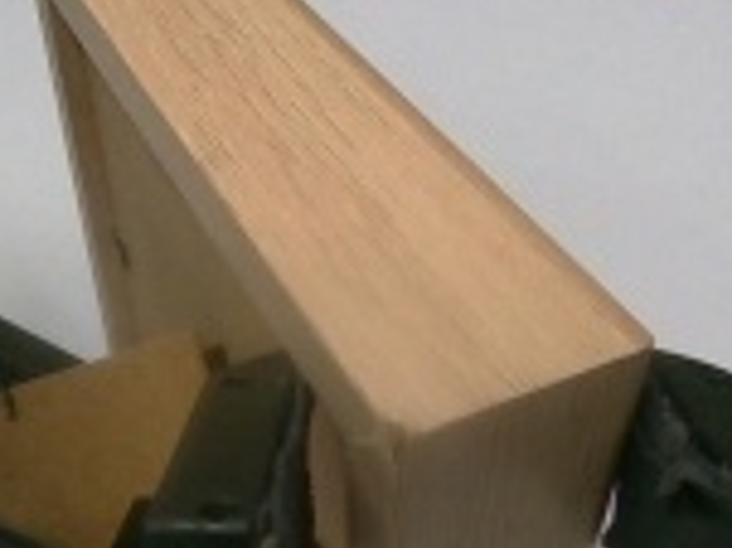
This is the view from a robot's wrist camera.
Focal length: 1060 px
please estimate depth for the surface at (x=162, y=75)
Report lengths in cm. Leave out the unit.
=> 13.0
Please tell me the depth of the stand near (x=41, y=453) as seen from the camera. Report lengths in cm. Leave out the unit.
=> 16.4
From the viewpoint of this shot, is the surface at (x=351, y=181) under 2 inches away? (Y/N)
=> N
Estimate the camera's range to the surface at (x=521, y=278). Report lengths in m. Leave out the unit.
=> 0.093
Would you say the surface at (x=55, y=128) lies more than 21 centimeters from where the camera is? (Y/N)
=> Y
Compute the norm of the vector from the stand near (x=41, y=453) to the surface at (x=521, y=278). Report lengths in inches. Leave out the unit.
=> 3.9
